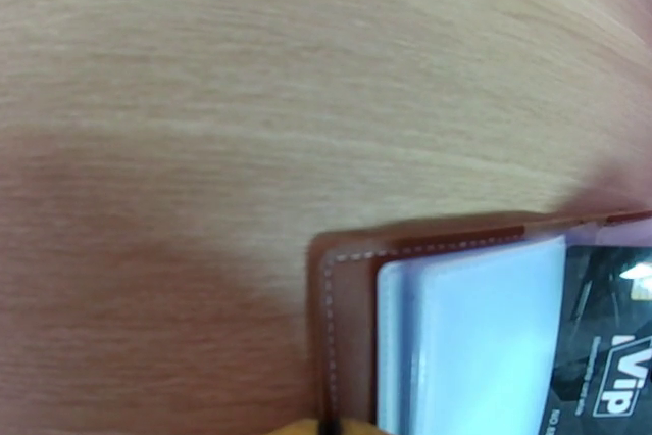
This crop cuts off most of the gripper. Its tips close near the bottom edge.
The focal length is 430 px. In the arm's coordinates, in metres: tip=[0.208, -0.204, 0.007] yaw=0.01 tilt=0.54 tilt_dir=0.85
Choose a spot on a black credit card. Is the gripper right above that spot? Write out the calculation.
Black credit card: pixel (633, 300)
Spot straight below the gripper: (327, 425)
Offset right in the picture ~ 0.085 m
Offset up in the picture ~ 0.025 m
Picture right, in the arm's axes = (cos(yaw), sin(yaw)) = (cos(0.01), sin(0.01)) = (1.000, 0.010)
Picture up, in the arm's axes = (-sin(yaw), cos(yaw)) = (-0.010, 1.000)
Move = offset right * picture right + offset up * picture up = 0.085 * (1.000, 0.010) + 0.025 * (-0.010, 1.000) = (0.085, 0.026) m
Goal = tip + move = (0.208, -0.204) + (0.085, 0.026) = (0.293, -0.178) m
Length of the move = sqrt(0.085**2 + 0.026**2) = 0.089 m
Lined up (within 0.02 m)? 0.089 >= 0.02, so no
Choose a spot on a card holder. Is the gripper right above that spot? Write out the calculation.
Card holder: pixel (347, 259)
Spot straight below the gripper: (327, 425)
Offset right in the picture ~ 0.004 m
Offset up in the picture ~ 0.040 m
Picture right, in the arm's axes = (cos(yaw), sin(yaw)) = (cos(0.01), sin(0.01)) = (1.000, 0.010)
Picture up, in the arm's axes = (-sin(yaw), cos(yaw)) = (-0.010, 1.000)
Move = offset right * picture right + offset up * picture up = 0.004 * (1.000, 0.010) + 0.040 * (-0.010, 1.000) = (0.004, 0.040) m
Goal = tip + move = (0.208, -0.204) + (0.004, 0.040) = (0.212, -0.164) m
Length of the move = sqrt(0.004**2 + 0.040**2) = 0.040 m
Lined up (within 0.02 m)? 0.040 >= 0.02, so no
